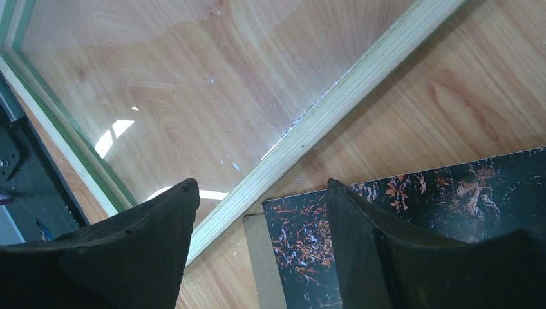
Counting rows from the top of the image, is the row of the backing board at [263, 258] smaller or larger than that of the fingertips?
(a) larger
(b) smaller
(a)
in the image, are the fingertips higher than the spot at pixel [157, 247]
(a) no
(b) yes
(b)
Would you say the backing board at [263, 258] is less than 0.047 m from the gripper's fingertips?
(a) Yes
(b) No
(b)
